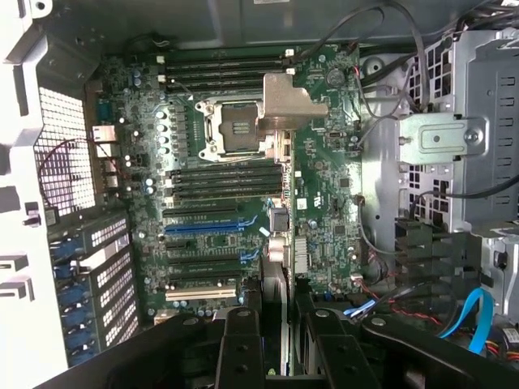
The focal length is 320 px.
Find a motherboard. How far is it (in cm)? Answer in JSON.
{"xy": [235, 184], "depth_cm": 38.2}
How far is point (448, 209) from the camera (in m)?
0.320
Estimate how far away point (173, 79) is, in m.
0.363
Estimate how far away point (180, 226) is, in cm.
38.7
